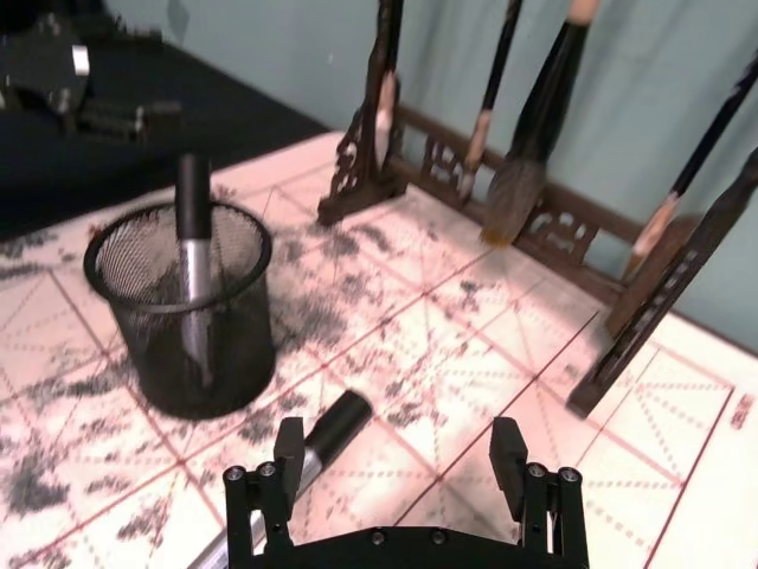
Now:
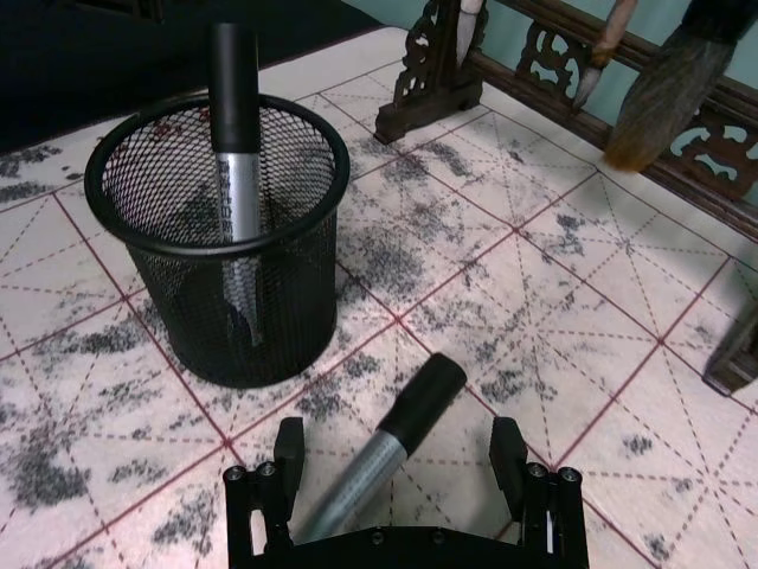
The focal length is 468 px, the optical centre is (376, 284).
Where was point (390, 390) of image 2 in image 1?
[313, 419]
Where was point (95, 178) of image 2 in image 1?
[91, 257]
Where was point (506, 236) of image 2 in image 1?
[417, 298]
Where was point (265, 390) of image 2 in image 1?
[215, 421]
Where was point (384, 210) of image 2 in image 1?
[320, 280]
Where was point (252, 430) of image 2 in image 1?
[202, 452]
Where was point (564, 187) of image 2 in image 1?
[468, 259]
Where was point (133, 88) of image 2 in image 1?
[120, 185]
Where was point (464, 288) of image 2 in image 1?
[380, 340]
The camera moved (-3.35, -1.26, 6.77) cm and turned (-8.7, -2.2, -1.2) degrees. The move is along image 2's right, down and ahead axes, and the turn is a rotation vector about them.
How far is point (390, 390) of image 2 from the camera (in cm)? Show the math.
In image 1: (313, 419)
Lens distortion: small
With the camera's turn undone = (313, 419) rotated by (8.7, 2.2, 1.2) degrees = (331, 343)
Parallax in x = 331 − 390 = -59 px
Pixels from centre = 331 − 376 = -45 px
Depth = (focal length × move right − pixels from centre × move ahead) ÷ parallax = (468 × (-3.35) − (-45) × 6.77) ÷ (-59) = (-1567.8 − (-304.65)) ÷ (-59) = -1263.15 ÷ (-59) = 21.4 cm
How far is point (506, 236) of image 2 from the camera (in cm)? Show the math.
In image 1: (417, 298)
Lens distortion: small
With the camera's turn undone = (417, 298) rotated by (8.7, 2.2, 1.2) degrees = (436, 228)
Parallax in x = 436 − 506 = -70 px
Pixels from centre = 436 − 376 = 60 px
Depth = (focal length × move right − pixels from centre × move ahead) ÷ parallax = (468 × (-3.35) − 60 × 6.77) ÷ (-70) = (-1567.8 − 406.2) ÷ (-70) = -1974 ÷ (-70) = 28.2 cm
